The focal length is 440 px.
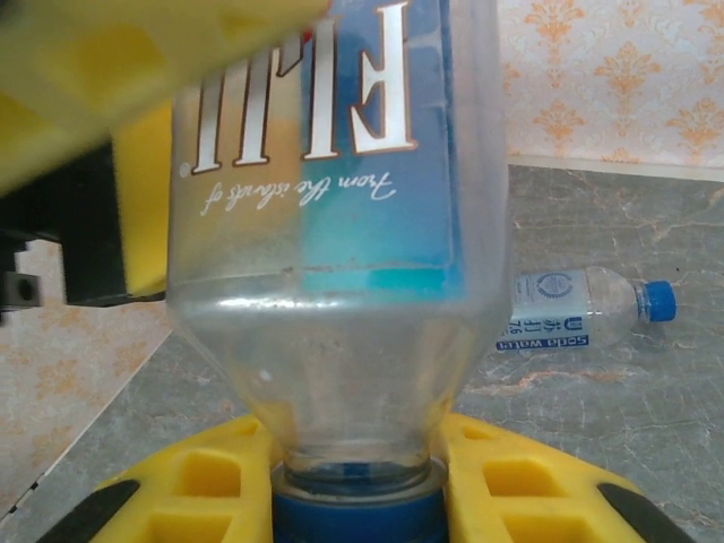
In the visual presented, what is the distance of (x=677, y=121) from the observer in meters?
0.465

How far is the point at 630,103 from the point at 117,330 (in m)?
0.708

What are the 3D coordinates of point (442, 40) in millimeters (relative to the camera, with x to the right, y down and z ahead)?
(11, -34, 65)

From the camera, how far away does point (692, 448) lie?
0.309 m

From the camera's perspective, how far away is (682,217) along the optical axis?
1.417 feet

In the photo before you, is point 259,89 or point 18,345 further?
point 18,345

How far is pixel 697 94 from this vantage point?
17.19 inches

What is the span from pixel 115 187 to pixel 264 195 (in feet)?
0.231

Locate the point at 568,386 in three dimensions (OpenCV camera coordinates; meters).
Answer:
(0.169, 0.099, 0.367)

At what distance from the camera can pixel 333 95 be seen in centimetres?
6.4

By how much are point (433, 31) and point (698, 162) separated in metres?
0.553

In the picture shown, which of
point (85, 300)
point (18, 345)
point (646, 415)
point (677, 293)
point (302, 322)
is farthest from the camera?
point (18, 345)

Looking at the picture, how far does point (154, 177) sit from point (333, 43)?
2.76 inches

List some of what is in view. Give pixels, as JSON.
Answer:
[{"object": "clear bottle", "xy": [341, 226]}]

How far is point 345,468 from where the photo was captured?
2.66 inches

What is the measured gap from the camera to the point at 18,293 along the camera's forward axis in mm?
111

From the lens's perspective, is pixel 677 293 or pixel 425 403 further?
pixel 677 293

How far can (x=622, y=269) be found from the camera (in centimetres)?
41.8
